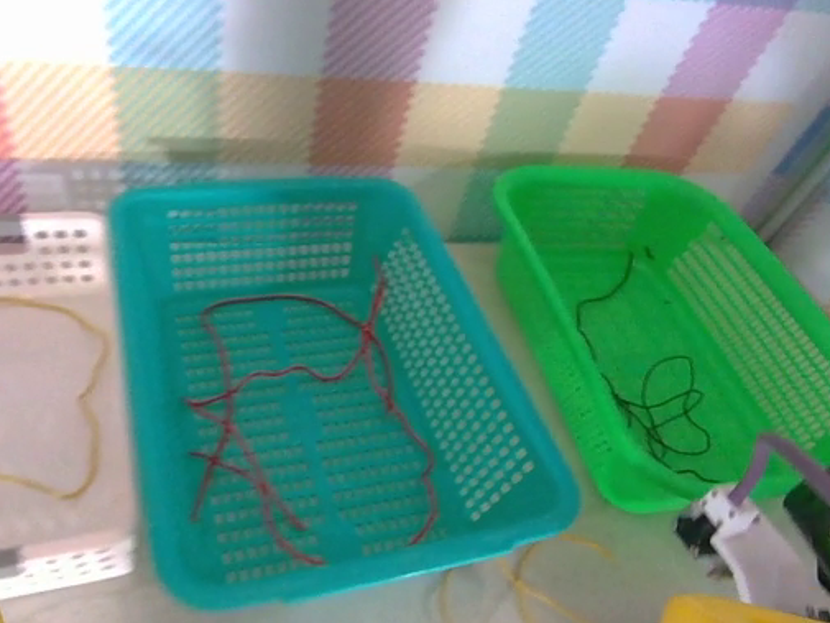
(1) Measured side to side, is the teal basket at [206, 245] larger than 10 centimeters? Answer yes or no.
Solution: Yes.
(2) For this image, determine the depth of the teal basket at [206, 245].
Solution: Approximately 56.0 centimeters.
